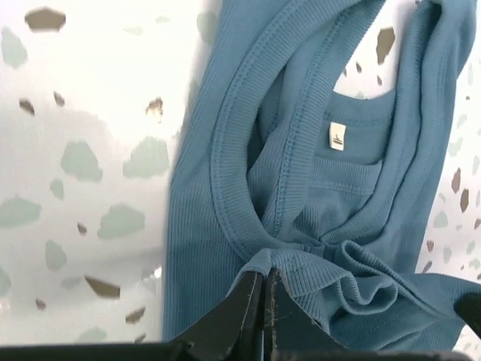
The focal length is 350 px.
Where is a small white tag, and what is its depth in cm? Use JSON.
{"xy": [337, 128], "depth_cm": 21.2}
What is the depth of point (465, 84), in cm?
27.5
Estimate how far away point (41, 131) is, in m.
0.144
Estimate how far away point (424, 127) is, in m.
0.243
